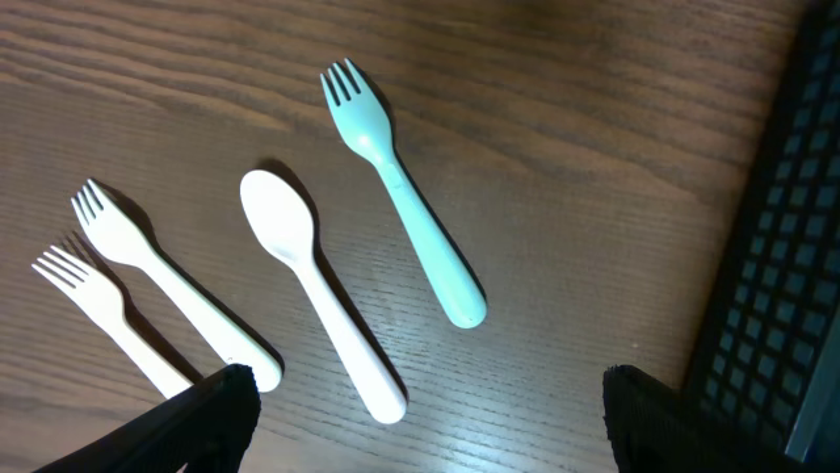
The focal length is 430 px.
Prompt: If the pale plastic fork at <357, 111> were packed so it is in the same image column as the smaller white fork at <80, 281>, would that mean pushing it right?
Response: no

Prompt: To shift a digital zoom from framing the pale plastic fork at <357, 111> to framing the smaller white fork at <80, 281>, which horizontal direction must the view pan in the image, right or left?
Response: left

